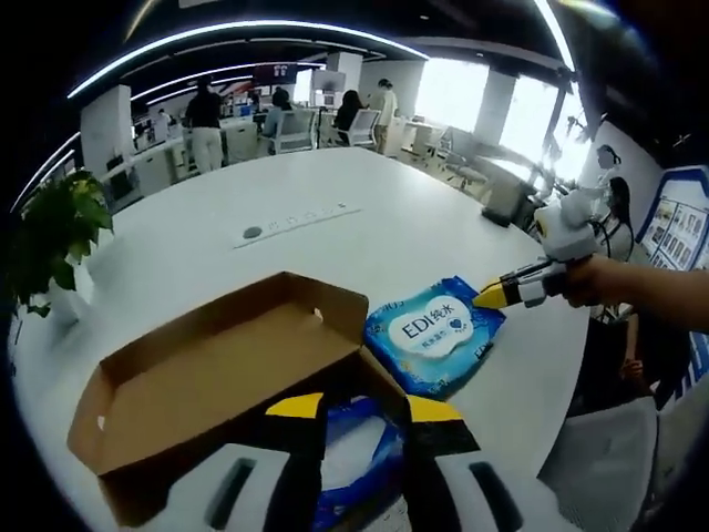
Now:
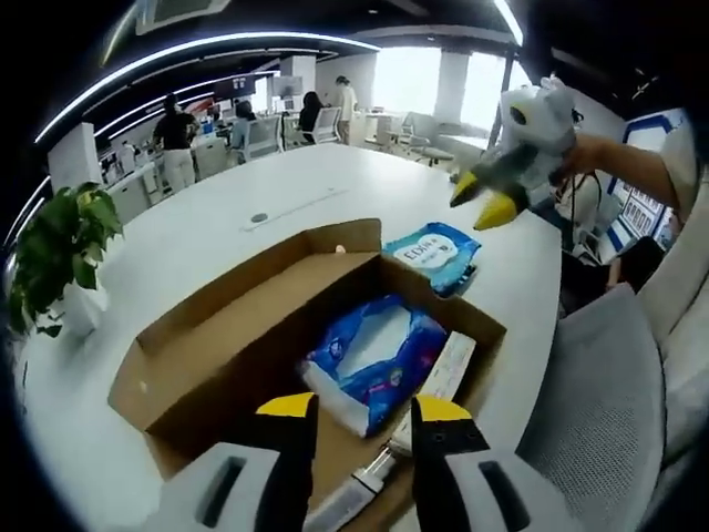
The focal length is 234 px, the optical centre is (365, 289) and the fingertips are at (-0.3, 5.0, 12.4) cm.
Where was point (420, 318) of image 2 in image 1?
[390, 447]
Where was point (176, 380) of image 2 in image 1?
[134, 433]
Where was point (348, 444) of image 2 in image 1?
out of view
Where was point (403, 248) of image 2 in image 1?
[404, 317]
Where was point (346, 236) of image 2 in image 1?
[329, 301]
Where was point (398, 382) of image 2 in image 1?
[342, 513]
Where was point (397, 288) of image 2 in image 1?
[375, 391]
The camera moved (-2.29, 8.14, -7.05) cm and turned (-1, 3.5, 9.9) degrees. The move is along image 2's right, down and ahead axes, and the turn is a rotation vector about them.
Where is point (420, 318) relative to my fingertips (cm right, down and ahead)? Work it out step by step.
Same point in image 1: (390, 447)
Lens distortion: too large to triangulate
Depth by eye ~ 22.4 cm
Right of the camera ~ 5.4 cm
Down from the camera ~ 2.9 cm
From the fingertips = (right, down, depth) - fingertips = (5.4, 2.9, 22.4) - (-0.3, 5.0, 12.4) = (5.7, -2.1, 10.0) cm
Is that point where the fingertips would close? no
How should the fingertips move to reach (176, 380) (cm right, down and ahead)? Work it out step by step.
Same point in image 1: (134, 433)
Lens distortion: too large to triangulate
Depth by eye ~ 14.3 cm
Right of the camera ~ -16.6 cm
Down from the camera ~ 8.0 cm
From the fingertips = (right, down, depth) - fingertips = (-16.6, 8.0, 14.3) - (-0.3, 5.0, 12.4) = (-16.3, 3.0, 1.9) cm
Is that point where the fingertips would close? no
